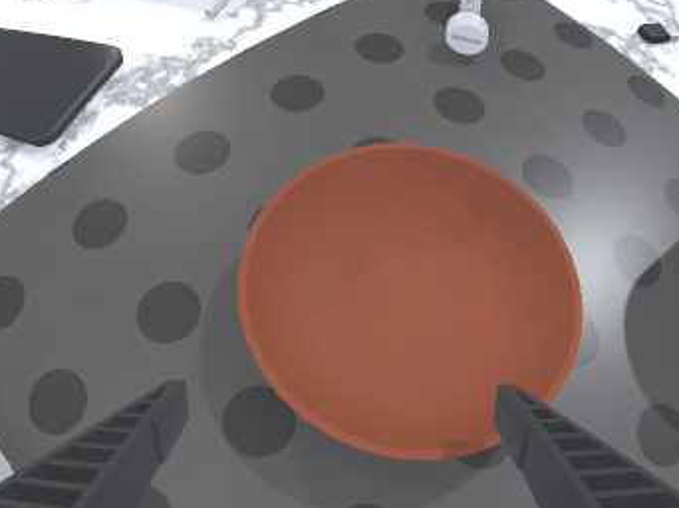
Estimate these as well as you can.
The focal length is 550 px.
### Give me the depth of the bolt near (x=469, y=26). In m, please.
0.268 metres

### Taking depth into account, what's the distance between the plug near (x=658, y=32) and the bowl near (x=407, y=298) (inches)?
10.7 inches

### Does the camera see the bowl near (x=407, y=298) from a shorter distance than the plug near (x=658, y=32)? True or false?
true

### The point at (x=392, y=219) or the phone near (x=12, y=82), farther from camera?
the phone near (x=12, y=82)

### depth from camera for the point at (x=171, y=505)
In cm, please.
17.0 centimetres

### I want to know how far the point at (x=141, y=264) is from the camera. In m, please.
0.216 metres

